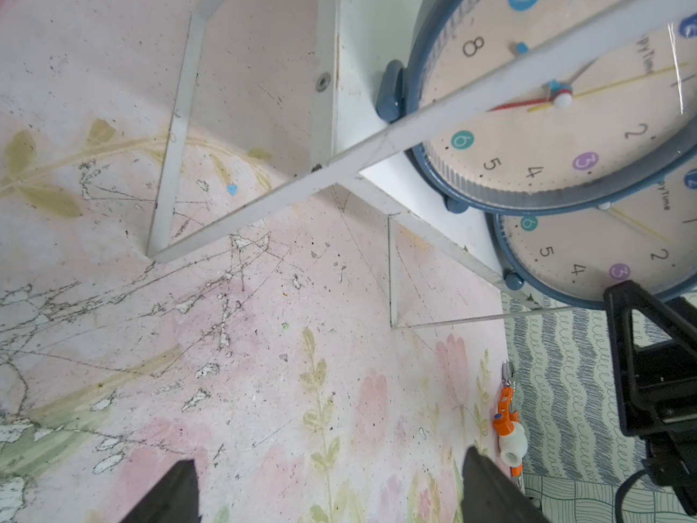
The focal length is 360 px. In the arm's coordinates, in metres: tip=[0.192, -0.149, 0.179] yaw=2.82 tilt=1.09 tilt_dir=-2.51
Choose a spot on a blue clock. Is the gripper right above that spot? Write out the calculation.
Blue clock: pixel (563, 149)
Where the gripper would land: (109, 442)
Error right in the image ≈ 0.095 m
Error up in the image ≈ 0.120 m
Image right, in the arm's axes = (cos(yaw), sin(yaw)) = (cos(2.82), sin(2.82)) = (-0.949, 0.316)
Image up, in the arm's axes = (-sin(yaw), cos(yaw)) = (-0.316, -0.949)
Move = error right × image right + error up × image up = 0.095 × (-0.949, 0.316) + 0.120 × (-0.316, -0.949) = (-0.128, -0.084) m
New position = tip + move = (0.192, -0.149) + (-0.128, -0.084) = (0.064, -0.233) m
Length of the move = √((-0.128)² + (-0.084)²) = 0.153 m
Lined up (within 0.02 m)? 0.153 ≥ 0.02, so no
